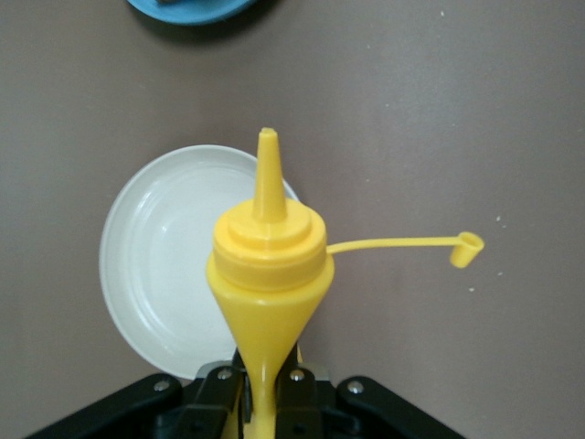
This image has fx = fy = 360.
**In terms of distance to the camera, which is greater: pixel [352, 255] or pixel [53, 105]? Use a full sentence.**
Given pixel [352, 255] and pixel [53, 105], the farther one from the lens is pixel [53, 105].

**Say the depth of pixel [380, 391]. Measure in m. Use a full sentence.**
The camera sees pixel [380, 391] at a depth of 0.108 m.

**please estimate depth for pixel [372, 319]
Measure in m. Use a full sentence.**
Measured from the camera, pixel [372, 319] is 0.285 m away.

**When you look at this picture and think about how far things are from the camera, which would you say is nearer, pixel [170, 183] or pixel [484, 282]? Use a full sentence.**
Of pixel [484, 282] and pixel [170, 183], the one nearer the lens is pixel [484, 282].

**What's the range from the camera to pixel [202, 249] in m? Use a full sentence.**
The estimated depth of pixel [202, 249] from the camera is 0.324 m.

**Give me the direct distance from pixel [352, 255] to pixel [170, 183]. Measure in m. Use a full sentence.**
The segment joining pixel [352, 255] and pixel [170, 183] has a length of 0.180 m.

